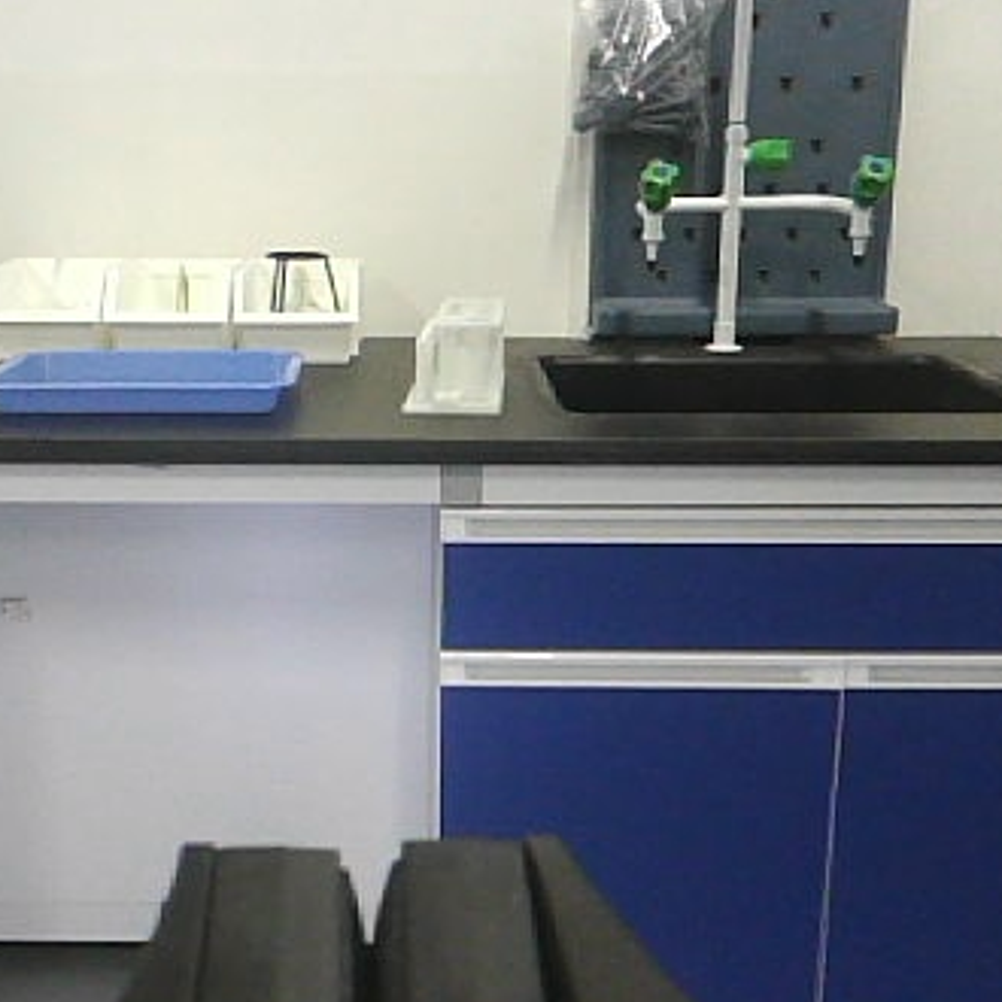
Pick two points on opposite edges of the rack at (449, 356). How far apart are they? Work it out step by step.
Actual size ≈ 8.7 cm
Opposite edges: (417, 356), (502, 356)
Size in the image = 502 − 417 = 85 px
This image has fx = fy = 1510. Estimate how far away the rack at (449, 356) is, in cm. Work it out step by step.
Distance = focal length × actual size / size in the image = 1510 × 8.7 / 85 = 154.6 cm
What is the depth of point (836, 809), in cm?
150.0
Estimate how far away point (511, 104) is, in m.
2.022
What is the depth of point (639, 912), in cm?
153.5
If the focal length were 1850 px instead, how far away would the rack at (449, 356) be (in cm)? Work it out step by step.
Distance = focal length × actual size / size in the image = 1850 × 8.7 / 85 = 189.4 cm
